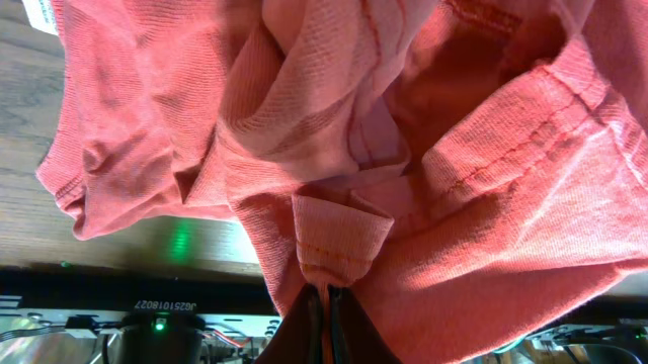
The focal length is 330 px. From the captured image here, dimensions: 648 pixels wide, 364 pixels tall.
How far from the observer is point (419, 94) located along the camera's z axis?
117 mm

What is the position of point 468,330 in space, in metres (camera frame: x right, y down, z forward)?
(0.056, 0.059, 0.130)

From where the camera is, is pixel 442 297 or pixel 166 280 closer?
pixel 442 297

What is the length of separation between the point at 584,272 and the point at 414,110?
101 millimetres

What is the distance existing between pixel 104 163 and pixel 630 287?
18.98 inches

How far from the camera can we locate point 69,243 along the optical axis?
0.22 metres

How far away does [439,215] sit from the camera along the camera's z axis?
120mm

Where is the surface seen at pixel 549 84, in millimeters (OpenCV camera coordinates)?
(65, -28, 94)

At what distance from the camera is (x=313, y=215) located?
0.320 ft

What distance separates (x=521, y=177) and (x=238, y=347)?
0.870ft

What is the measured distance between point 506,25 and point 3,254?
324 mm

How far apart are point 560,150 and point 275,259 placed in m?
0.10

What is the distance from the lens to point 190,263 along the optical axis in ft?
0.84

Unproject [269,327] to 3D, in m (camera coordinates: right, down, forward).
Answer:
(-0.049, 0.125, 0.283)

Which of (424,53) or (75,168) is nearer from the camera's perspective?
(424,53)

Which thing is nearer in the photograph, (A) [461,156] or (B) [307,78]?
(B) [307,78]

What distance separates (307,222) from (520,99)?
0.241 ft

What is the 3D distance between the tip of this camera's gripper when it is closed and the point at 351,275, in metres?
0.01

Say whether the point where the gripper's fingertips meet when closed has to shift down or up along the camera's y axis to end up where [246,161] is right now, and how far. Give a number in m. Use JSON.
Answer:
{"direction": "up", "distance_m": 0.040}

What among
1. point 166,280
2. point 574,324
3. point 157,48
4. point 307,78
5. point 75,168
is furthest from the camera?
point 574,324

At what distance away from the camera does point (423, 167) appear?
0.388 feet

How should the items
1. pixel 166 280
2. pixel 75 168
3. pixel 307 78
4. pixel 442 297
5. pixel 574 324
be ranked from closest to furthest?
pixel 307 78
pixel 442 297
pixel 75 168
pixel 166 280
pixel 574 324

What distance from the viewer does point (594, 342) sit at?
1.252ft

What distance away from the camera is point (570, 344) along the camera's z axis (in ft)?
1.28

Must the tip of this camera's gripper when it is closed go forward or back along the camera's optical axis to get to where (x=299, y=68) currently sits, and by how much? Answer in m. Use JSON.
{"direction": "back", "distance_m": 0.020}

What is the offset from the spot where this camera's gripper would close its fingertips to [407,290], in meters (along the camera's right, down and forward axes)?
(0.031, 0.006, 0.026)

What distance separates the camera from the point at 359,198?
10.8 cm
